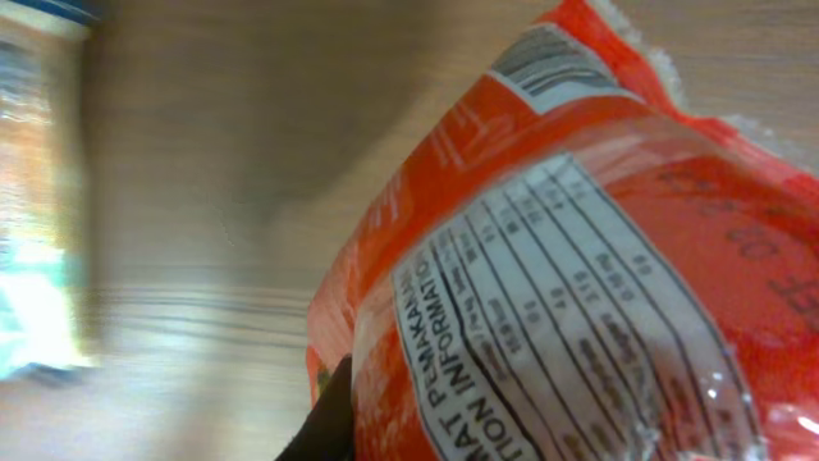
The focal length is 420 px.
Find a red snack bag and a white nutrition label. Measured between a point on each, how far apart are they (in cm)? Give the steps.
Red snack bag: at (567, 300), depth ≈ 5.6 cm
White nutrition label: at (570, 360), depth ≈ 5.3 cm
Gap across the image ≈ 0.7 cm
Depth gap = 5.6 - 5.3 = 0.3 cm
Distance = √(gap across the image² + depth gap²) = √(0.7² + 0.3²) = 0.8 cm
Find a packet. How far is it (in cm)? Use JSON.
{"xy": [44, 32], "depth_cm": 18.9}
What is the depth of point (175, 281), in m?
0.23
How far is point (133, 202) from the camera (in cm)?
22.3
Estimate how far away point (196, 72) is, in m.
0.19
